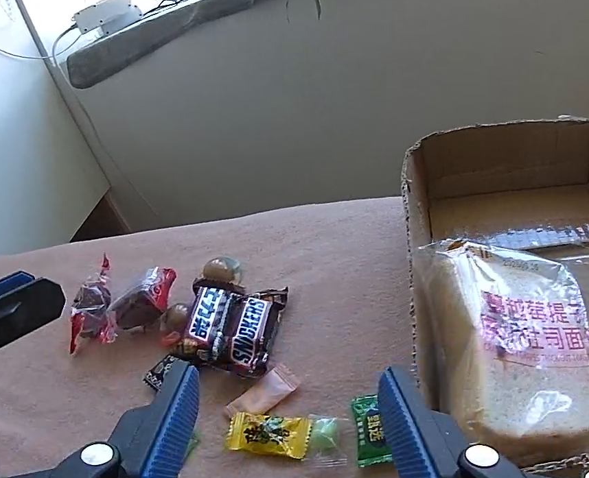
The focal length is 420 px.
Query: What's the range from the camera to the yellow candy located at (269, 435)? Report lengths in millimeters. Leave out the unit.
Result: 222
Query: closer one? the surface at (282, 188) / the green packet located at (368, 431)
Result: green packet located at (368, 431)
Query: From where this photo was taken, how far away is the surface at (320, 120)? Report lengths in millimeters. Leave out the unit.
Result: 740
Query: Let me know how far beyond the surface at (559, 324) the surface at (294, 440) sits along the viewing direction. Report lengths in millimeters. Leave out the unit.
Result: 47
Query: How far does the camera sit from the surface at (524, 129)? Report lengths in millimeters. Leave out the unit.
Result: 298
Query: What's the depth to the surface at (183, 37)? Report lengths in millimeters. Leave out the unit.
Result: 669
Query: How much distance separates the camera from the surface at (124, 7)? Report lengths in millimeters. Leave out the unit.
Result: 734
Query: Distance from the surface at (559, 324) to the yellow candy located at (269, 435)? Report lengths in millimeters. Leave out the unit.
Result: 168
